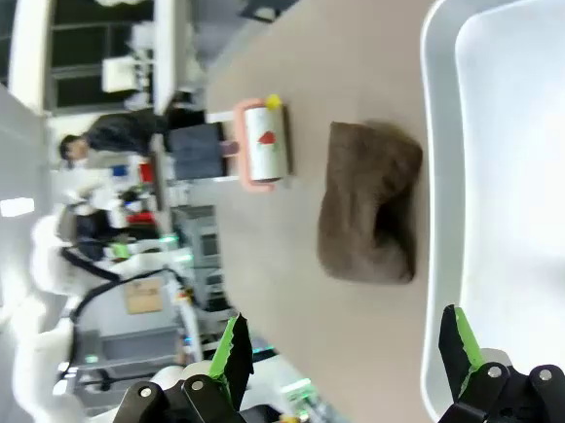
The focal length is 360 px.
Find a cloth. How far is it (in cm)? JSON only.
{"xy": [369, 218], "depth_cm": 31.2}
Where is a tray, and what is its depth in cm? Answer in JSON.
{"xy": [513, 168], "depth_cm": 20.2}
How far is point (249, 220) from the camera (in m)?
0.698
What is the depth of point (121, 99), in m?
5.332
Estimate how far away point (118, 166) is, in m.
5.023
